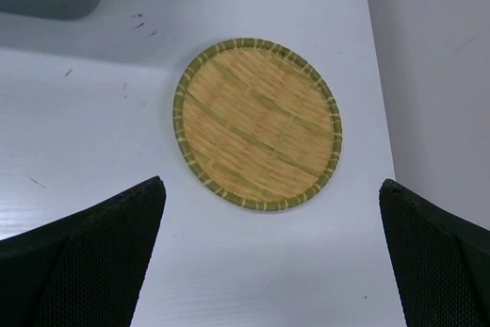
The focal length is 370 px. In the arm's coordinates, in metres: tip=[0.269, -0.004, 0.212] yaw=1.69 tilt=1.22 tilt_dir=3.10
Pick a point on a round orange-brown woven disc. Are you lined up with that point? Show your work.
Round orange-brown woven disc: at (256, 124)
Spot straight below the gripper: (189, 226)
Gap right in the picture ≈ 0.058 m
Gap up in the picture ≈ 0.102 m
Picture right, in the arm's axes = (cos(yaw), sin(yaw)) = (cos(1.69), sin(1.69)) = (-0.119, 0.993)
Picture up, in the arm's axes = (-sin(yaw), cos(yaw)) = (-0.993, -0.119)
Move = gap right × picture right + gap up × picture up = 0.058 × (-0.119, 0.993) + 0.102 × (-0.993, -0.119) = (-0.108, 0.045) m
New position = tip + move = (0.269, -0.004) + (-0.108, 0.045) = (0.161, 0.041) m
Length of the move = √((-0.108)² + 0.045²) = 0.117 m
Lined up (within 0.02 m)? 0.117 ≥ 0.02, so no
